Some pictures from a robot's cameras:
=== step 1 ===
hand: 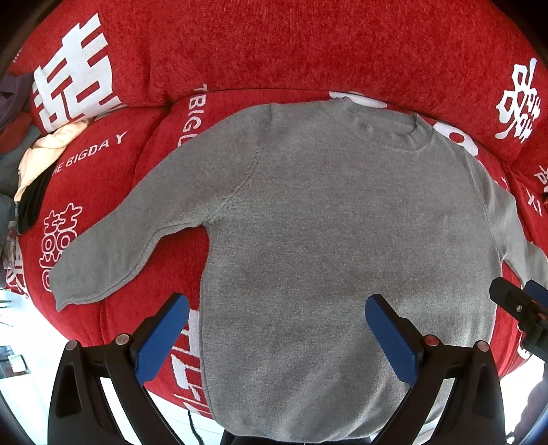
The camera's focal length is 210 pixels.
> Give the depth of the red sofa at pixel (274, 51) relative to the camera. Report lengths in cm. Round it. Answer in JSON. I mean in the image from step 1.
{"answer_cm": 20}
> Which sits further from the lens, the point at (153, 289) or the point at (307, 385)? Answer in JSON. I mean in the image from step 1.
{"answer": "point at (153, 289)"}
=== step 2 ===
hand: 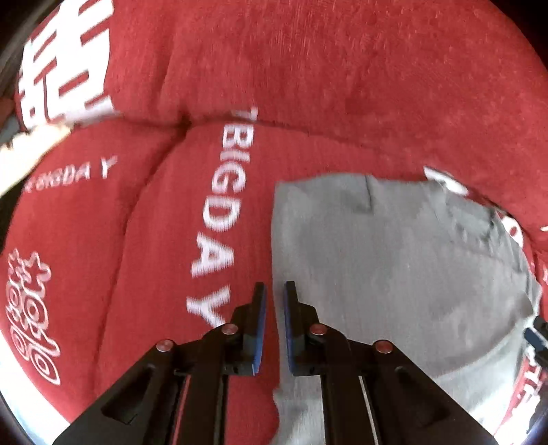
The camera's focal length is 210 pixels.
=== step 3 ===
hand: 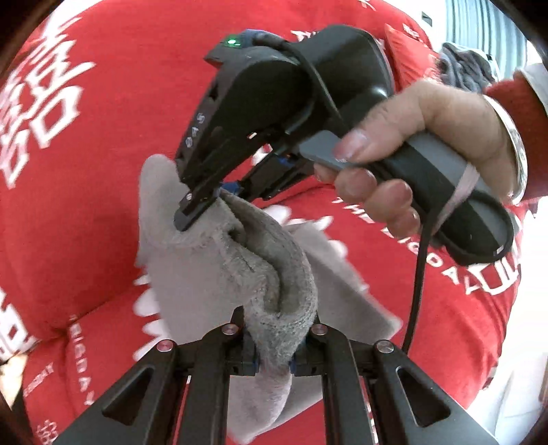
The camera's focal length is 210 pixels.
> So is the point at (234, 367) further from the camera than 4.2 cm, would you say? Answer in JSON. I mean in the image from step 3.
{"answer": true}
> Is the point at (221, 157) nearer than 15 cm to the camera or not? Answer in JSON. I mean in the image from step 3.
{"answer": true}
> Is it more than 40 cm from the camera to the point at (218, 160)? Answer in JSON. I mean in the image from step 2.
{"answer": false}
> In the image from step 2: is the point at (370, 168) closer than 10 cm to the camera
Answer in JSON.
{"answer": false}
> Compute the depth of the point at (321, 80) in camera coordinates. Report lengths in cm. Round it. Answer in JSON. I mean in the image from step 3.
{"answer_cm": 6}
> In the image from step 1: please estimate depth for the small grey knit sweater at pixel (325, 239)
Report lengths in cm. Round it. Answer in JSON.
{"answer_cm": 21}
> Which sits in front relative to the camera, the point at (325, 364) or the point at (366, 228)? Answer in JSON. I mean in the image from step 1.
{"answer": "point at (325, 364)"}
